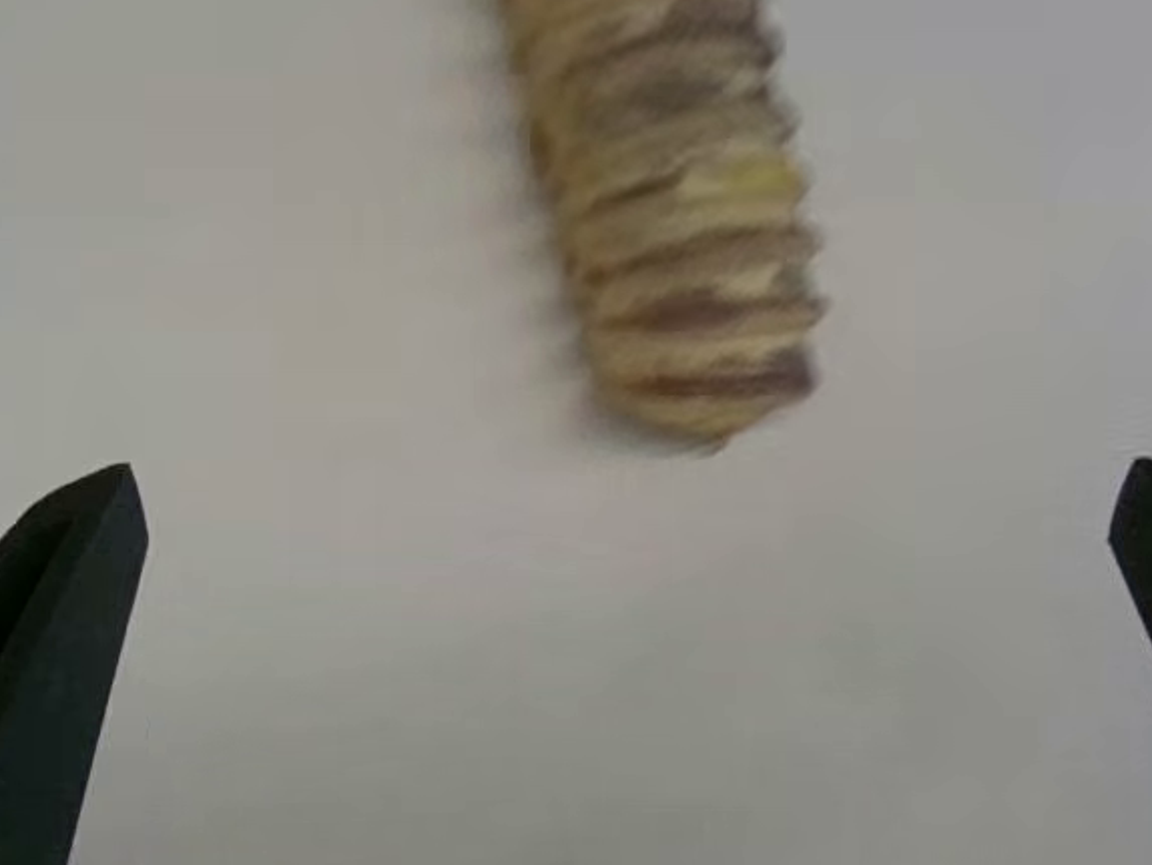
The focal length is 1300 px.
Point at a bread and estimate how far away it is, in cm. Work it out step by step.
Position in the image: (659, 125)
Endpoints: (540, 172), (790, 115)
Apparent size = √((790 - 540)² + (172 - 115)²) = 256 px
True size ≈ 6.6 cm
Distance = focal length × true size / apparent size = 1300 × 6.6 / 256 = 33.5 cm
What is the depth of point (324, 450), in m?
0.33
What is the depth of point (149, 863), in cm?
30.6
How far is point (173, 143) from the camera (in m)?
0.32
